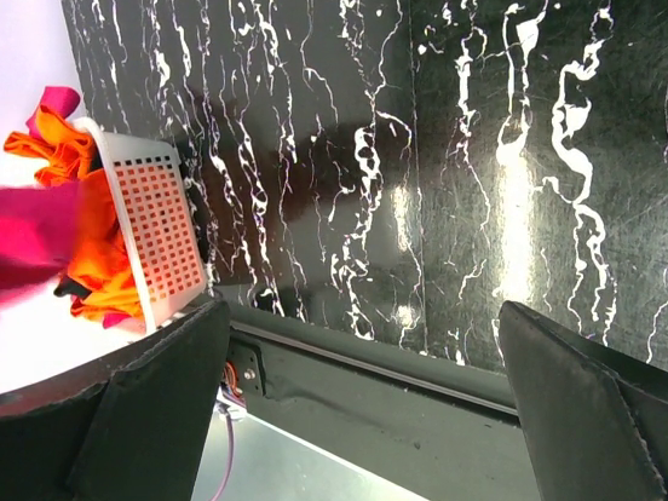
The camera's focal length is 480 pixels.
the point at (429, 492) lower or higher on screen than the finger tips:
Lower.
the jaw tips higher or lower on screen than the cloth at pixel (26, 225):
Lower.
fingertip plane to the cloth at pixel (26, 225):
218 mm.
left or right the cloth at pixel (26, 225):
Left.
